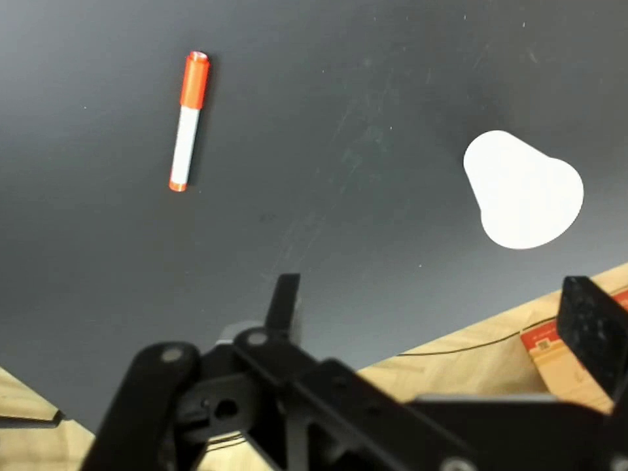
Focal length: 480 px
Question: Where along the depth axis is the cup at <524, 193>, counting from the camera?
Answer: approx. 39.6 centimetres

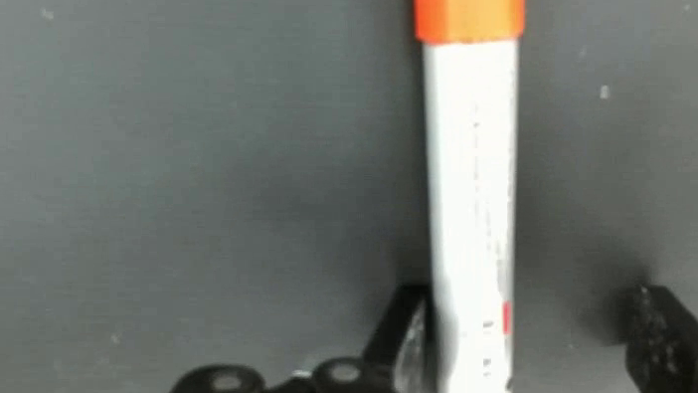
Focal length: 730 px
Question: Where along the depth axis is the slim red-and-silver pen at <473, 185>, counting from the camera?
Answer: approx. 13.8 centimetres

